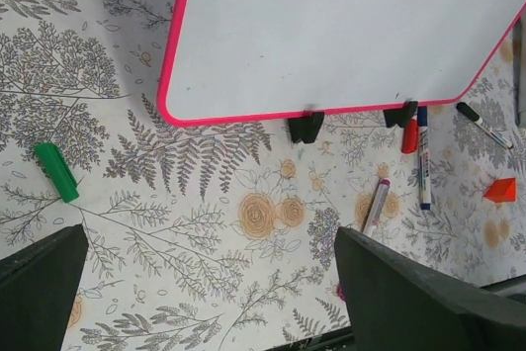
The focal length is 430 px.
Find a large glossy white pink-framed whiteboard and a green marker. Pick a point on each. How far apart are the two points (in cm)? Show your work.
Large glossy white pink-framed whiteboard: pixel (324, 25), depth ≈ 32.2 cm
Green marker: pixel (47, 152), depth ≈ 27.3 cm
Offset in the image plane ≈ 21.6 cm
Depth offset = 32.2 − 27.3 = 4.9 cm
Straight-line distance = √(offset in the image plane² + depth offset²) = √(21.6² + 4.9²) = 22.1 cm
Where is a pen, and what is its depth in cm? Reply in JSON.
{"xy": [464, 109], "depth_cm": 56.8}
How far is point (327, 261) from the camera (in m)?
0.41
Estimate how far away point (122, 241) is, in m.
0.30
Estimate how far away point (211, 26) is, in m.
0.27
